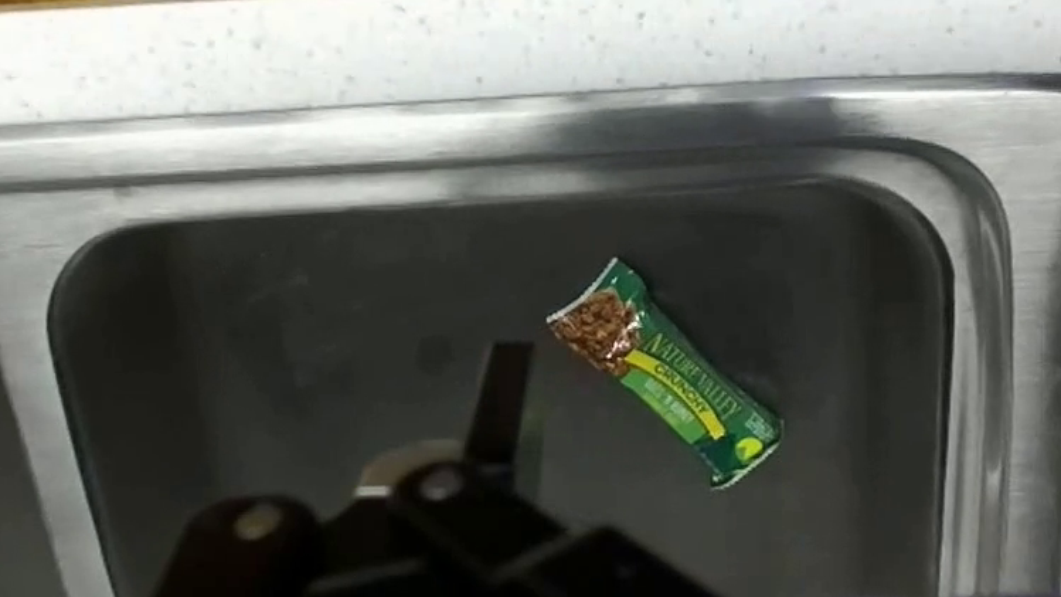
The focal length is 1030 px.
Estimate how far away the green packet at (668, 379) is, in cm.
56.8
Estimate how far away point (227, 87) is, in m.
0.38
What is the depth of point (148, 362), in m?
0.49
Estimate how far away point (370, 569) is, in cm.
10.6
